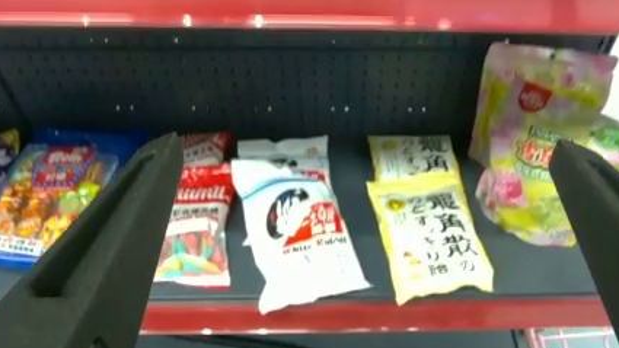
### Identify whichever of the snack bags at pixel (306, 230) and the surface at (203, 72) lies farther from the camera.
surface at (203, 72)

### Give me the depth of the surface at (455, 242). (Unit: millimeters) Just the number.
528

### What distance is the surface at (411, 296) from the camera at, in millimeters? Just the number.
494

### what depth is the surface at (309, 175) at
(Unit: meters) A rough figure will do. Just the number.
0.60

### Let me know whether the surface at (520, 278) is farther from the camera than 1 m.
No

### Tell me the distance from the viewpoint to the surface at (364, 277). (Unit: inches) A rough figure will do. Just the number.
21

